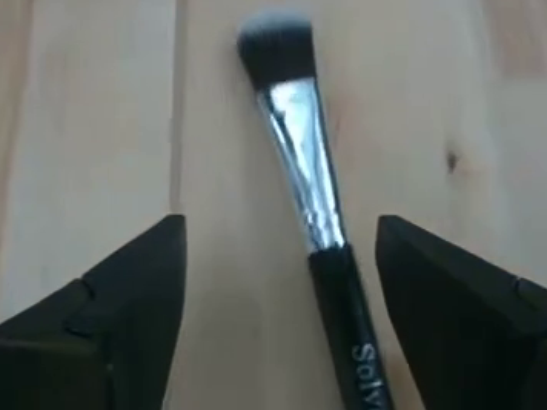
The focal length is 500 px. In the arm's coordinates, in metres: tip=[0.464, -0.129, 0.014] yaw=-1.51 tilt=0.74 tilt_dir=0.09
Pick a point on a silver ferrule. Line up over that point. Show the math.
Silver ferrule: pixel (301, 165)
Spot straight below the gripper: (282, 258)
Gap right in the picture: about 0.005 m
Gap up in the picture: about 0.024 m
Picture right, in the arm's axes = (cos(yaw), sin(yaw)) = (cos(-1.51), sin(-1.51)) = (0.061, -0.998)
Picture up, in the arm's axes = (-sin(yaw), cos(yaw)) = (0.998, 0.061)
Move = gap right * picture right + gap up * picture up = 0.005 * (0.061, -0.998) + 0.024 * (0.998, 0.061) = (0.024, -0.004) m
New position = tip + move = (0.464, -0.129) + (0.024, -0.004) = (0.488, -0.133) m
Length of the move = sqrt(0.024^2 + (-0.004)^2) = 0.024 m
Lined up before moving (within 0.02 m)? 0.024 >= 0.02, so no
